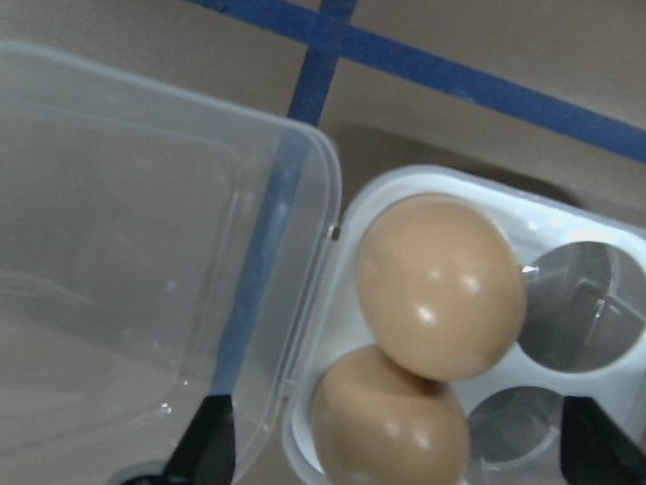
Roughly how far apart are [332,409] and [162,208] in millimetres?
84

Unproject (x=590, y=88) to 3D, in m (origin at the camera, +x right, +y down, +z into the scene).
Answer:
(0.085, -0.049, 0.167)

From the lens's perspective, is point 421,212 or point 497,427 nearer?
point 421,212

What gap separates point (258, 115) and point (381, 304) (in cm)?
7.5

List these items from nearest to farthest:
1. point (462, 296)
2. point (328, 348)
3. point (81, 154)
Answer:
point (462, 296), point (328, 348), point (81, 154)

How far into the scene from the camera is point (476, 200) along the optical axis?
145 mm

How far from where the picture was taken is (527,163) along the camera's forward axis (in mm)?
173

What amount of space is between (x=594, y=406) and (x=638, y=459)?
2.2 cm

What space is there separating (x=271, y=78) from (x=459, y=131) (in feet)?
0.20

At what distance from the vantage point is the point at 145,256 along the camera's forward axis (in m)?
0.18

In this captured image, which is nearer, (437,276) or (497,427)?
(437,276)

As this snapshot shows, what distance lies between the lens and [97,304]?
18.2 centimetres

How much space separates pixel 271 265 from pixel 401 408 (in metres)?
0.07

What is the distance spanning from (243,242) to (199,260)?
0.02 metres

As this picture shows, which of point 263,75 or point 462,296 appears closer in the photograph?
point 462,296

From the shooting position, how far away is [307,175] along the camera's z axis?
0.17 m

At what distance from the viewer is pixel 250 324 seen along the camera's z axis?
0.18 meters

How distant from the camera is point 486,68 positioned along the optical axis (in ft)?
0.55

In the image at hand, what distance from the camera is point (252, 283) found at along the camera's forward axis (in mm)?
180

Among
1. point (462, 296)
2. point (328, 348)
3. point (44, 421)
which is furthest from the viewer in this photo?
point (44, 421)

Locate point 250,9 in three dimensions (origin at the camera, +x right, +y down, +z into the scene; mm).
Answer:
(-22, -71, 164)

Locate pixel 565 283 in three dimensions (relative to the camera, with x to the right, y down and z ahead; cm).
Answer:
(7.9, 1.3, 17.3)

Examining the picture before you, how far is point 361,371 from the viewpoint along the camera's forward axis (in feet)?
0.46
